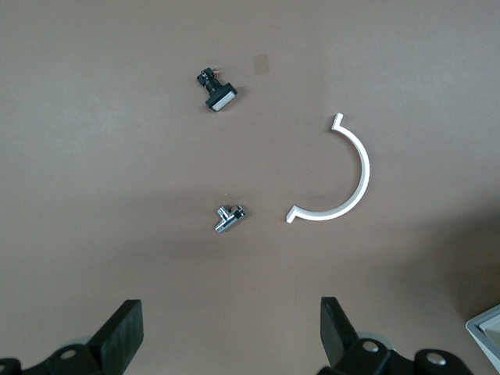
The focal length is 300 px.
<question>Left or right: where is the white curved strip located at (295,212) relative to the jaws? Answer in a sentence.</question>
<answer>The white curved strip located at (295,212) lies to the gripper's right.</answer>
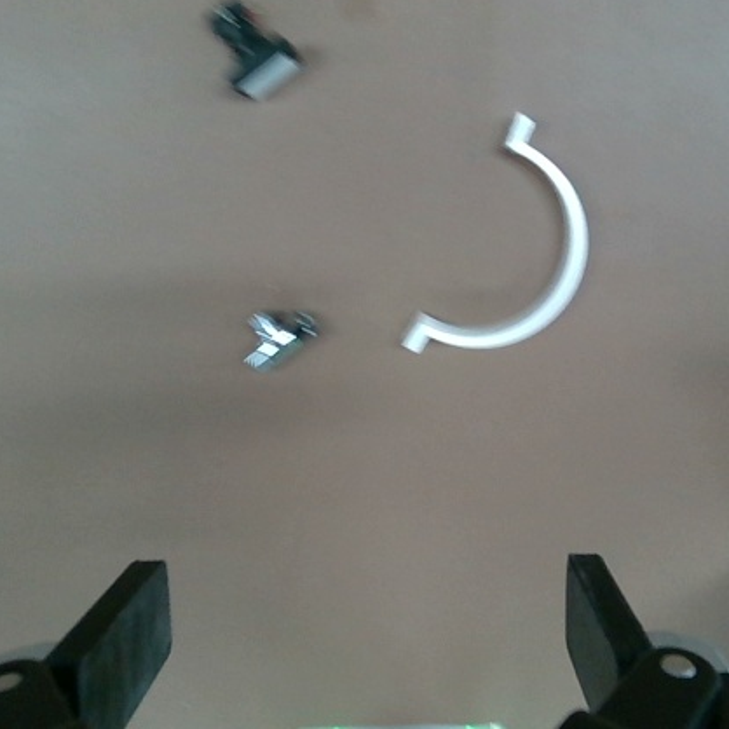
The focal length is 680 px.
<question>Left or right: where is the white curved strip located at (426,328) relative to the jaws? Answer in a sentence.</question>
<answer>The white curved strip located at (426,328) lies to the gripper's right.</answer>
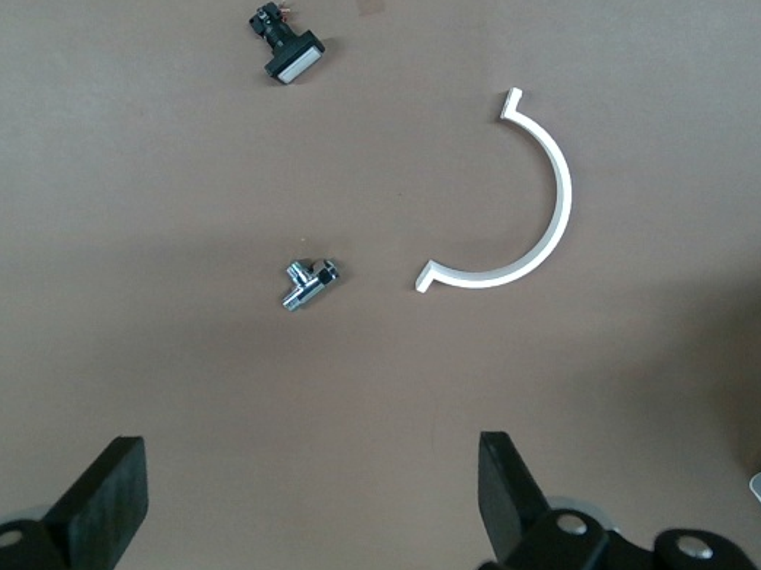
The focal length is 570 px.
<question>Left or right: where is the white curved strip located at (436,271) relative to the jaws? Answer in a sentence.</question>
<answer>The white curved strip located at (436,271) lies to the gripper's right.</answer>
